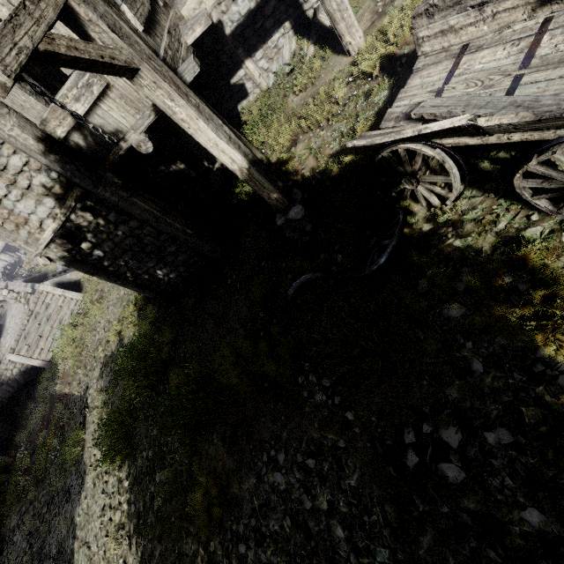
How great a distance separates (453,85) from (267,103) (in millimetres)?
5785

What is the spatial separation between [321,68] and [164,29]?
12.1 feet

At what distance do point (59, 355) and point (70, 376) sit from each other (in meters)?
1.50

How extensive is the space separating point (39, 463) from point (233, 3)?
17232mm

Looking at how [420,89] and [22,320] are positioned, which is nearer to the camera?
[420,89]

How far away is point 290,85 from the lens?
7270 mm

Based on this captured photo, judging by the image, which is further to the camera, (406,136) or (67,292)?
(67,292)

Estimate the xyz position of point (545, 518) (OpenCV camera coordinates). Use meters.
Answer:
(2.36, 2.11, 2.52)

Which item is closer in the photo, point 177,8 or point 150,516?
point 177,8

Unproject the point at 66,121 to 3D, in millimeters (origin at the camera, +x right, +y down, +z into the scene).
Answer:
(-3307, -2468, 4328)

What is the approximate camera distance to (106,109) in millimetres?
4332

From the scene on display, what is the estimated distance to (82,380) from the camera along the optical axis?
11.6 m

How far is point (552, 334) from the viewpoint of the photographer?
2.73 m

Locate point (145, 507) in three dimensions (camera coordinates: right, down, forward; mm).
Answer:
(-2972, 4915, 6156)

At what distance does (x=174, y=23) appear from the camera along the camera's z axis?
192 inches

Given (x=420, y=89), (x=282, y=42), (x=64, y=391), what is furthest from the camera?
(x=64, y=391)

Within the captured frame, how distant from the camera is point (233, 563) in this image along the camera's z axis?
4457 mm

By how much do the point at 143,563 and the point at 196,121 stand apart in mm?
8131

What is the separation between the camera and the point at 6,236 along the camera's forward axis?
5.89 m

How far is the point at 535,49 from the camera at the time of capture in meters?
2.94

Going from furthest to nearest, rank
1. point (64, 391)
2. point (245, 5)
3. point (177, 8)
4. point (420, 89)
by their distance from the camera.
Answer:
point (64, 391), point (245, 5), point (177, 8), point (420, 89)

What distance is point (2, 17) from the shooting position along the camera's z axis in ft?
11.0

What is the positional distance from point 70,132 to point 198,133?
2652 millimetres
